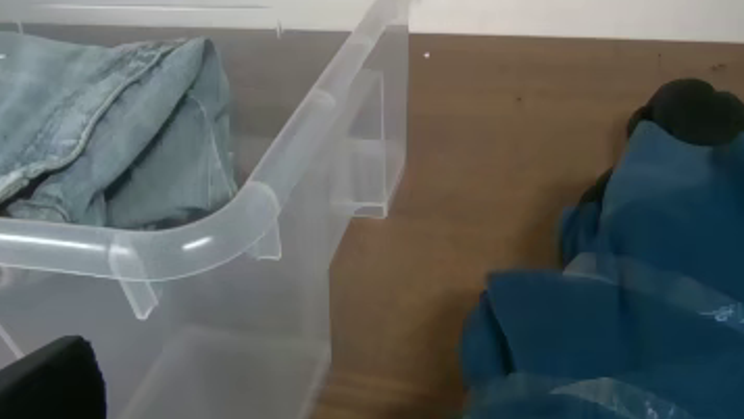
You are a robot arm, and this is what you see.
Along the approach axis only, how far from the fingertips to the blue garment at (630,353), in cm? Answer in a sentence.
The forward offset of the blue garment at (630,353) from the gripper's fingertips along the approach axis is 10.0 centimetres.
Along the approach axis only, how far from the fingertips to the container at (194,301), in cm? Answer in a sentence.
The forward offset of the container at (194,301) from the gripper's fingertips along the approach axis is 8.9 centimetres.
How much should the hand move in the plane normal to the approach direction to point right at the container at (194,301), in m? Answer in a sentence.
In gripper coordinates, pointing the fingers straight at the container at (194,301) calls for a shift of 0.069 metres left and 0.061 metres down.
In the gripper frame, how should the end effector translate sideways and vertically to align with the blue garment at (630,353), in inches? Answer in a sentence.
The alignment correction needed for the blue garment at (630,353) in the end effector's frame is 2.7 inches right and 3.5 inches down.
